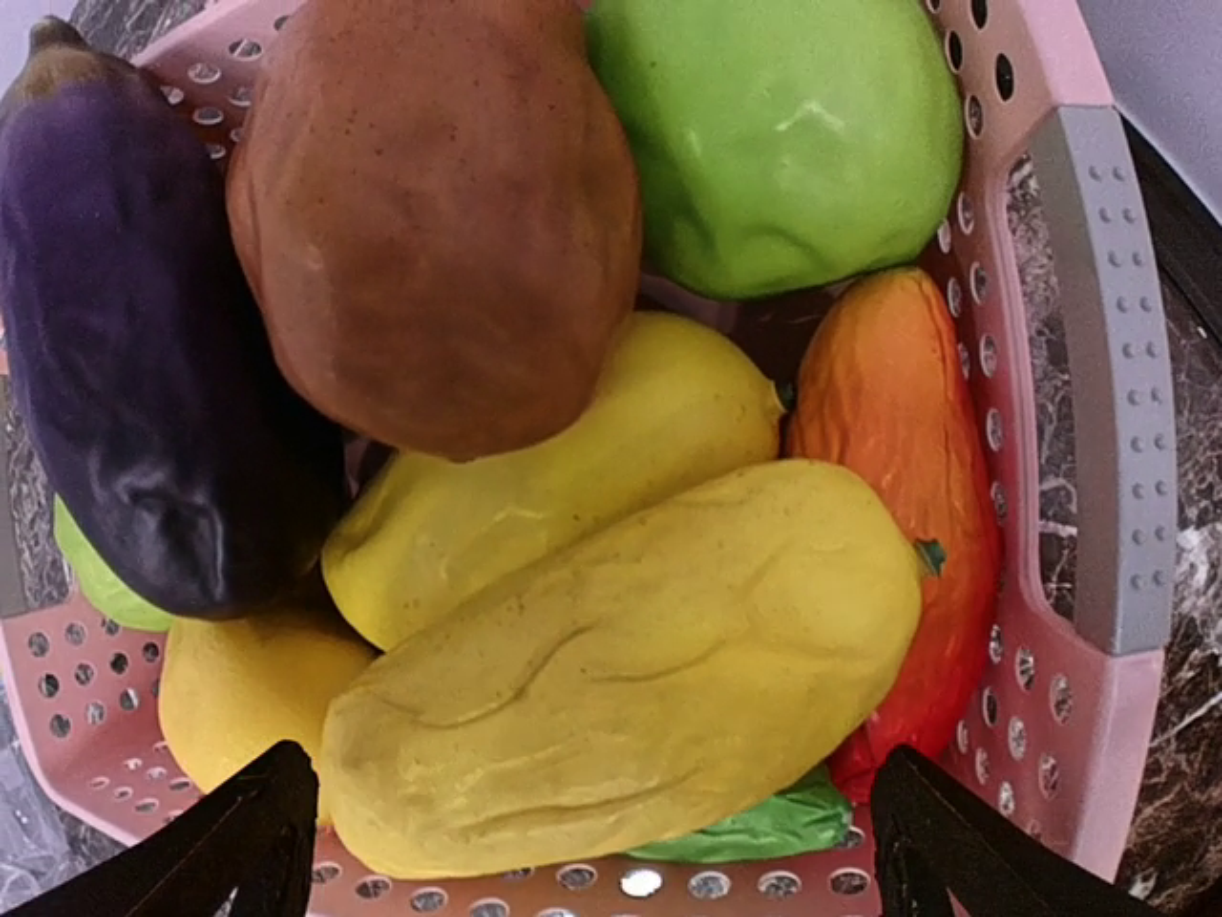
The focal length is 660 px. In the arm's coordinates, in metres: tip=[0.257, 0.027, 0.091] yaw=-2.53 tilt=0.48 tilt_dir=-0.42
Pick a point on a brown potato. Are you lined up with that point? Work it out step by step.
Brown potato: at (434, 199)
Where the gripper would land: (595, 791)
Gap right in the image ≈ -0.015 m
Gap up in the image ≈ 0.085 m
Image right, in the arm's axes = (cos(yaw), sin(yaw)) = (cos(-2.53), sin(-2.53)) = (-0.819, -0.574)
Image up, in the arm's axes = (-sin(yaw), cos(yaw)) = (0.574, -0.819)
Move = gap right · image right + gap up · image up = -0.015 · (-0.819, -0.574) + 0.085 · (0.574, -0.819) = (0.061, -0.061) m
New position = tip + move = (0.257, 0.027) + (0.061, -0.061) = (0.318, -0.034) m
Distance to move = √(0.061² + (-0.061)²) = 0.086 m
Lined up (within 0.02 m)? 0.086 ≥ 0.02, so no
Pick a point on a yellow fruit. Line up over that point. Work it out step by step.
Yellow fruit: at (655, 677)
Where the gripper would land: (595, 791)
Gap right in the image ≈ 0.010 m
Gap up in the image ≈ 0.023 m
Image right, in the arm's axes = (cos(yaw), sin(yaw)) = (cos(-2.53), sin(-2.53)) = (-0.819, -0.574)
Image up, in the arm's axes = (-sin(yaw), cos(yaw)) = (0.574, -0.819)
Move = gap right · image right + gap up · image up = 0.010 · (-0.819, -0.574) + 0.023 · (0.574, -0.819) = (0.005, -0.025) m
New position = tip + move = (0.257, 0.027) + (0.005, -0.025) = (0.262, 0.002) m
Distance to move = √(0.005² + (-0.025)²) = 0.025 m
Lined up before moving (within 0.02 m)? 0.025 ≥ 0.02, so no
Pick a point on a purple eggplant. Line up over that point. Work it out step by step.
Purple eggplant: at (188, 463)
Where the gripper would land: (595, 791)
Gap right in the image ≈ -0.076 m
Gap up in the image ≈ 0.051 m
Image right, in the arm's axes = (cos(yaw), sin(yaw)) = (cos(-2.53), sin(-2.53)) = (-0.819, -0.574)
Image up, in the arm's axes = (-sin(yaw), cos(yaw)) = (0.574, -0.819)
Move = gap right · image right + gap up · image up = -0.076 · (-0.819, -0.574) + 0.051 · (0.574, -0.819) = (0.092, 0.002) m
New position = tip + move = (0.257, 0.027) + (0.092, 0.002) = (0.349, 0.029) m
Distance to move = √(0.092² + 0.002²) = 0.092 m
Lined up before moving (within 0.02 m)? 0.092 ≥ 0.02, so no
